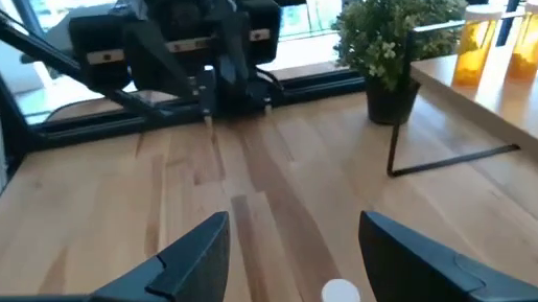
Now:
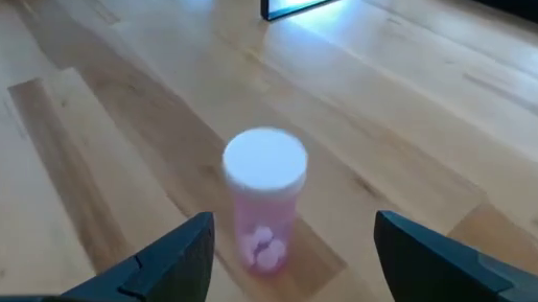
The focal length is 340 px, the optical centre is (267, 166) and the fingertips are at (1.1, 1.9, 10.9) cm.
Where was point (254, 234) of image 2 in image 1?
out of view
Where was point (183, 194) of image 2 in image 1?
[307, 295]
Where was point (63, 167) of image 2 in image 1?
[251, 263]
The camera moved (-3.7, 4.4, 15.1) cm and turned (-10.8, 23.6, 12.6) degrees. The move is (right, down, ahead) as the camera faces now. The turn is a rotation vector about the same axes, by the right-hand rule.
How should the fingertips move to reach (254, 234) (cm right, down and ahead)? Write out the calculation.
Same point in image 1: out of view, so can't triangulate
Estimated depth ≈ 12.4 cm
Right of the camera = (x − centre x) × depth ÷ focal length = (254 − 267) × 12.4 ÷ 340 = -0.5 cm
Down from the camera = (y − centre y) × depth ÷ focal length = (234 − 166) × 12.4 ÷ 340 = 2.5 cm
Offset = (right, down, depth) − fingertips = (-0.5, 2.5, 12.4) − (1.1, 1.9, 10.9) = (-1.6, 0.6, 1.5) cm
Between the fingers? maybe
